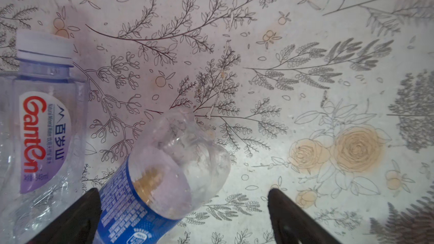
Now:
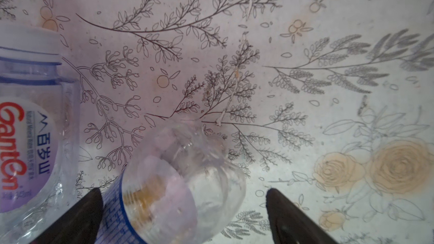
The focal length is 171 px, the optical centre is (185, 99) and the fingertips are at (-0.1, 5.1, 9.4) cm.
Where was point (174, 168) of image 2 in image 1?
[170, 156]
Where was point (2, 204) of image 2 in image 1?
[23, 185]
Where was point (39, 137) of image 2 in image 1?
[57, 127]
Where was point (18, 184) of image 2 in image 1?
[37, 167]
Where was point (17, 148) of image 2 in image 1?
[39, 136]
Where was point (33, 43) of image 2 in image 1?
[53, 48]
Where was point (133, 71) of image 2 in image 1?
[135, 73]
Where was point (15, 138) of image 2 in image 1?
[37, 127]
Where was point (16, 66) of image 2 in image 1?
[37, 67]
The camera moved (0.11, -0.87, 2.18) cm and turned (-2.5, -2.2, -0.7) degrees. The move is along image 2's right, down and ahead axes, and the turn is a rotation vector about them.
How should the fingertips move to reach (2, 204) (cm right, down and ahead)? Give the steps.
In image 1: (23, 185)
Lens distortion: small
With the camera's turn undone = (23, 185) rotated by (2.5, 2.2, 0.7) degrees = (37, 171)
Disparity in x = 37 − 2 = 35 px
Pixels from centre = 37 − 185 = -148 px
Depth = (focal length × move right − pixels from centre × move ahead) ÷ disparity = (171 × 0.11 − (-148) × 2.18) ÷ 35 = (18.81 − (-322.64)) ÷ 35 = 341.45 ÷ 35 = 9.8 cm
Right of the camera ≈ -10.5 cm
Down from the camera ≈ 5.5 cm
From the fingertips = (right, down, depth) − fingertips = (-10.5, 5.5, 9.8) − (-0.1, 5.1, 9.4) = (-10.4, 0.4, 0.4) cm
Is that point where the fingertips would close? no
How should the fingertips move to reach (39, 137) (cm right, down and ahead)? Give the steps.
In image 1: (57, 127)
Lens distortion: small
With the camera's turn undone = (57, 127) rotated by (2.5, 2.2, 0.7) degrees = (67, 117)
Disparity in x = 67 − 39 = 28 px
Pixels from centre = 67 − 185 = -118 px
Depth = (focal length × move right − pixels from centre × move ahead) ÷ disparity = (171 × 0.11 − (-118) × 2.18) ÷ 28 = (18.81 − (-257.24)) ÷ 28 = 276.05 ÷ 28 = 9.9 cm
Right of the camera ≈ -8.4 cm
Down from the camera ≈ 2.0 cm
From the fingertips = (right, down, depth) − fingertips = (-8.4, 2.0, 9.9) − (-0.1, 5.1, 9.4) = (-8.3, -3.1, 0.5) cm
Is that point where the fingertips would close? no
